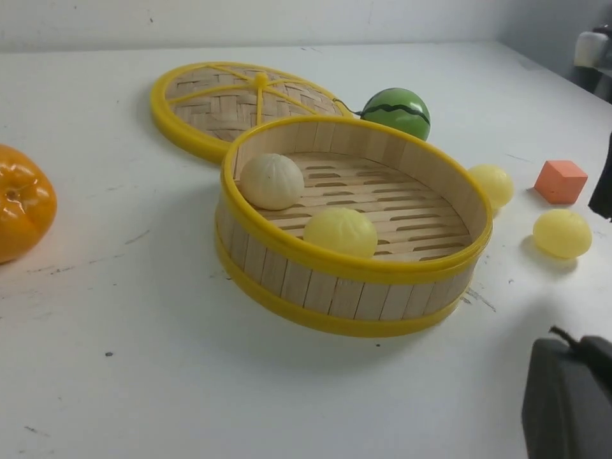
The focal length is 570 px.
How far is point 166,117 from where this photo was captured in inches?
22.48

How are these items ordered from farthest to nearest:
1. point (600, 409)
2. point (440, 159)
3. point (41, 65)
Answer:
point (41, 65) → point (440, 159) → point (600, 409)

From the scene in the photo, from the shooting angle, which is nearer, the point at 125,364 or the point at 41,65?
the point at 125,364

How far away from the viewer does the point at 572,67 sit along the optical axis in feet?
4.16

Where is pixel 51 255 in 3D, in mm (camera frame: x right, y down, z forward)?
(-179, 18, 421)

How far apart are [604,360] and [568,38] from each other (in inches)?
50.93

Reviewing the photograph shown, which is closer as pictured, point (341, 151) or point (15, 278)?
point (15, 278)

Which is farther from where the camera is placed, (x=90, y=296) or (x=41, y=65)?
(x=41, y=65)

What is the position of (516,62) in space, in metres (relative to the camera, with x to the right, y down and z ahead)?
(0.376, -0.298, 1.012)

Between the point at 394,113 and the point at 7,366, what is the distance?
0.40 metres

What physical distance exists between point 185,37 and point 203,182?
32.4 centimetres

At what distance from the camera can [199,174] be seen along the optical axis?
0.54 m

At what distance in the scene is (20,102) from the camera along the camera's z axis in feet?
1.90

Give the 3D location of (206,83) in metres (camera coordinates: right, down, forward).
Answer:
(-0.106, -0.155, 0.625)

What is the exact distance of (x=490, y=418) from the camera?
365mm

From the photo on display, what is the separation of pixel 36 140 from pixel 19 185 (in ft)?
0.54

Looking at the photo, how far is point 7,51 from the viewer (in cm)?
66.7

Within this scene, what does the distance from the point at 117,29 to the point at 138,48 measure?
0.113 ft

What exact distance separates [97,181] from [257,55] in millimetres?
376

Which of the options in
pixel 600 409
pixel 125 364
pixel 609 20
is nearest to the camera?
pixel 600 409

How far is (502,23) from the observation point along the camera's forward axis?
1080 millimetres

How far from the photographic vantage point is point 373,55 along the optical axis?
2.946 feet

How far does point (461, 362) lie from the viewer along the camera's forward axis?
40.0 centimetres
